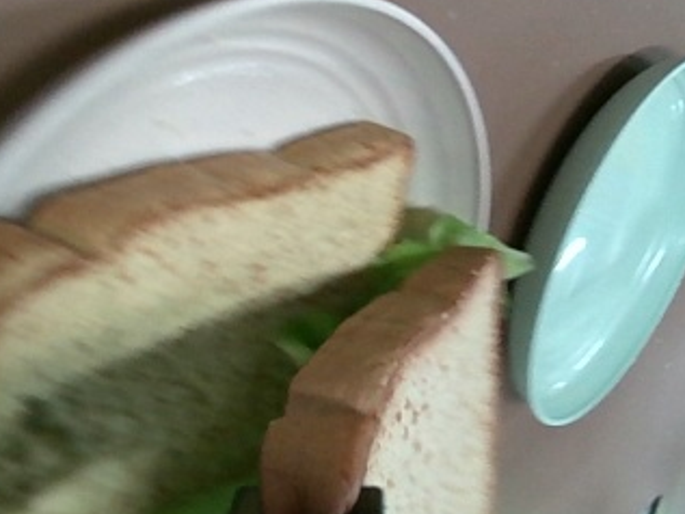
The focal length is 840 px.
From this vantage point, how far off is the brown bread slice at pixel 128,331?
approx. 18.0 centimetres

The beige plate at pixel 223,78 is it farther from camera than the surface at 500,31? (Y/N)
N

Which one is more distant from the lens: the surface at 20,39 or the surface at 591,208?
the surface at 591,208

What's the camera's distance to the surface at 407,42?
approx. 22.0 centimetres

